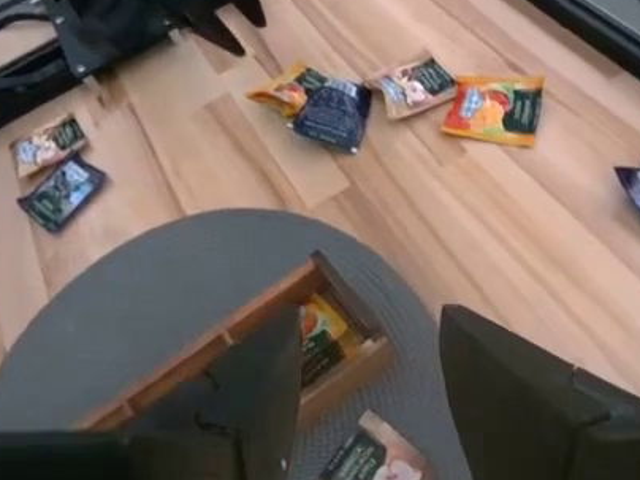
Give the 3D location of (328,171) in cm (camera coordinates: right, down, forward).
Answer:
(0.8, -5.9, 44.8)

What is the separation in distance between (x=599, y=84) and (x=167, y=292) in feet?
1.33

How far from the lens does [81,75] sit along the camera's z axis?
1.797ft

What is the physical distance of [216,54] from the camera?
556 millimetres

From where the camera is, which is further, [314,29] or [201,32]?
[314,29]

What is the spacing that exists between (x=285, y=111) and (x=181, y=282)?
0.18 metres

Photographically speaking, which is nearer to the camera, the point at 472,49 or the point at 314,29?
the point at 472,49

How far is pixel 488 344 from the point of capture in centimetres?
8.4

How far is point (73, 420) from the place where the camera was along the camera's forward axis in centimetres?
38.5

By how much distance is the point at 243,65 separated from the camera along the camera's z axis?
538 millimetres

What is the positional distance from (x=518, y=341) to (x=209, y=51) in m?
0.55

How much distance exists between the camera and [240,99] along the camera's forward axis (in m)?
0.51

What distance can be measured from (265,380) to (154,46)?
1.951ft

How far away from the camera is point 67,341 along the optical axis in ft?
1.37

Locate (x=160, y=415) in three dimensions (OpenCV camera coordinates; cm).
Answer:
(-1.9, 2.1, 6.1)

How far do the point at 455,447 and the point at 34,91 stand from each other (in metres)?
0.55

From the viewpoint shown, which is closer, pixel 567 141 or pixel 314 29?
pixel 567 141

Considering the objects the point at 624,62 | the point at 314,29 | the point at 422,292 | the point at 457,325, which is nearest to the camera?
the point at 457,325

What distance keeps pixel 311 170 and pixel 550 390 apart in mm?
396

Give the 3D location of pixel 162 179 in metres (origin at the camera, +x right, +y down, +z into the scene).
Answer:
(-0.148, -0.057, 0.484)

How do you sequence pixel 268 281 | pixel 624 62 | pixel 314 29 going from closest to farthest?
pixel 268 281
pixel 624 62
pixel 314 29

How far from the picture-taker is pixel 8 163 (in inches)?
21.24

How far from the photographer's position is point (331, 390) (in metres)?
0.32
